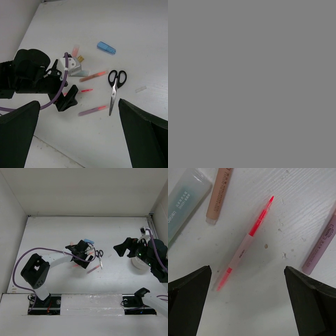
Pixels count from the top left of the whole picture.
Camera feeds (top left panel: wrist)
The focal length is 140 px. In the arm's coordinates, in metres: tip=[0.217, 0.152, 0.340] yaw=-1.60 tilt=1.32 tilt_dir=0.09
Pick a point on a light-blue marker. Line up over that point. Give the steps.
Light-blue marker: pixel (106, 47)
Where the gripper would land: (130, 130)
Error right in the picture ≈ -0.041 m
Error up in the picture ≈ 0.299 m
Picture right, in the arm's axes = (cos(yaw), sin(yaw)) = (cos(-1.60), sin(-1.60)) = (-0.029, -1.000)
Picture up, in the arm's axes = (-sin(yaw), cos(yaw)) = (1.000, -0.029)
Move = error right × picture right + error up × picture up = -0.041 × (-0.029, -1.000) + 0.299 × (1.000, -0.029) = (0.300, 0.032) m
Goal = tip + move = (0.217, 0.152) + (0.300, 0.032) = (0.517, 0.184) m
Distance to move = √(0.300² + 0.032²) = 0.302 m
Lined up to begin with (within 0.02 m)? 0.302 ≥ 0.02, so no
